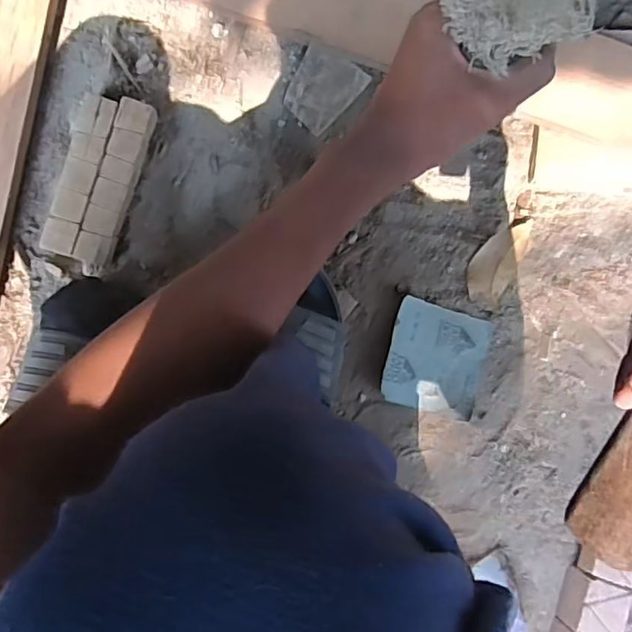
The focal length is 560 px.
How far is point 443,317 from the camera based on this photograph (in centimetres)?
62.1

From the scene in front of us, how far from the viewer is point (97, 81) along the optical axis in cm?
55.5

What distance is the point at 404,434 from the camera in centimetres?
60.7

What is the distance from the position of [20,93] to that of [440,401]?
1.714ft

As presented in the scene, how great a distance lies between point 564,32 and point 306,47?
15.82 inches

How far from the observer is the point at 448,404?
620 mm

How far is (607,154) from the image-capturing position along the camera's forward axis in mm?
624

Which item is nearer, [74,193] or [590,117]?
[74,193]

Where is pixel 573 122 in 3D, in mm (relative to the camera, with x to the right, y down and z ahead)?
(289, -218, 622)

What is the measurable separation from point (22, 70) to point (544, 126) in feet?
1.792

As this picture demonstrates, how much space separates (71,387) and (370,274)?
0.410m

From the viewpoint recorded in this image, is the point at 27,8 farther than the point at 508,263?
No

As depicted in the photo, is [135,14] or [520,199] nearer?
[135,14]

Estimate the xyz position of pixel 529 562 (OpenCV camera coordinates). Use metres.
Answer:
(0.230, 0.264, 0.626)

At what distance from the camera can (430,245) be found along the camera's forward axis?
62.2cm

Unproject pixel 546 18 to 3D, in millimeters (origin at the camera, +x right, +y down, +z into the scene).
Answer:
(96, -124, 229)

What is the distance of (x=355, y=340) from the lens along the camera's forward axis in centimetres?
61.2

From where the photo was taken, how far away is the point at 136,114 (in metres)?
0.536

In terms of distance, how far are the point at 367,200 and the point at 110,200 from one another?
0.332 meters

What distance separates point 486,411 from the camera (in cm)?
62.4

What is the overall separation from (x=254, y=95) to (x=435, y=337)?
326mm
